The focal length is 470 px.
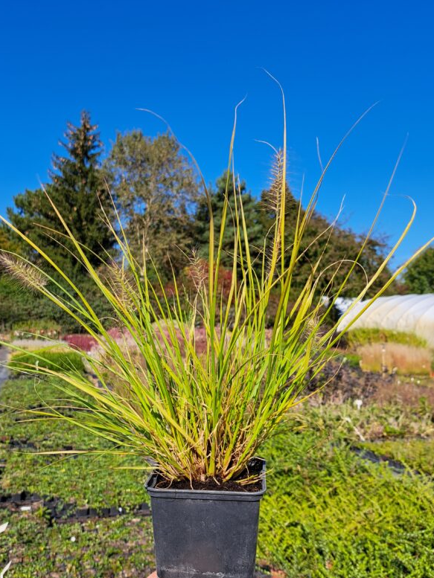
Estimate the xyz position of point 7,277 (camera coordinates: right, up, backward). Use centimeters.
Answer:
(-55, 3, -121)

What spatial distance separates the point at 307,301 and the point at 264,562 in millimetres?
2165

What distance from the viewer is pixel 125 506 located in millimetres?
3391

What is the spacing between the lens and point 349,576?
2229 millimetres

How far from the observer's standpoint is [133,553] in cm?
276

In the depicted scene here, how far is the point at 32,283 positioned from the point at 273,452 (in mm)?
3413

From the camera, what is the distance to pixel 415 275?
3126 centimetres

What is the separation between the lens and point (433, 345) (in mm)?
13746

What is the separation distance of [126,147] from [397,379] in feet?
55.2

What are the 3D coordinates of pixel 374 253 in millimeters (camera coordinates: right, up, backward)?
(5272, 1173, -16161)

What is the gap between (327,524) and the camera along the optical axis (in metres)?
2.76

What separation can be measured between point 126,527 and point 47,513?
2.02 feet

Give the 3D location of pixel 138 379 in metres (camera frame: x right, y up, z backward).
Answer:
(-0.19, -0.22, -1.11)

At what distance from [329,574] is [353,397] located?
4.40 meters

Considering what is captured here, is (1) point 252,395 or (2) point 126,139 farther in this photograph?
(2) point 126,139

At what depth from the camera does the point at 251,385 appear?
1092 mm

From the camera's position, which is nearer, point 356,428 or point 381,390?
point 356,428

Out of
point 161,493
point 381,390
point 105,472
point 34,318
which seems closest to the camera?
point 161,493

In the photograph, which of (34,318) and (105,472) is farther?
(34,318)

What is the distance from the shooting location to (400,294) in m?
30.6

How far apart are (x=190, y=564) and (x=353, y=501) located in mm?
2320

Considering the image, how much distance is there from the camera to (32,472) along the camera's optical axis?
3963 mm

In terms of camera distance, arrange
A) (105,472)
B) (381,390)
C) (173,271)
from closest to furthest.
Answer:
(173,271), (105,472), (381,390)
